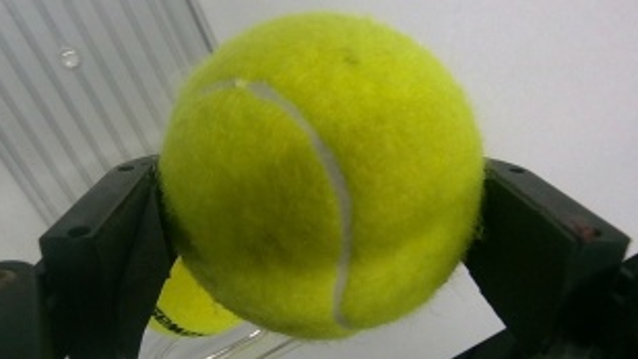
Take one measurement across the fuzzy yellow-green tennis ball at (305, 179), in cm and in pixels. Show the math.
True size: about 6.7 cm
Edges: (172, 224), (474, 123)
Apparent size = sqrt((474 - 172)^2 + (224 - 123)^2) = 318 px
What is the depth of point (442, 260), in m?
0.092
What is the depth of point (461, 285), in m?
0.280
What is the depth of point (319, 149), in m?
0.078
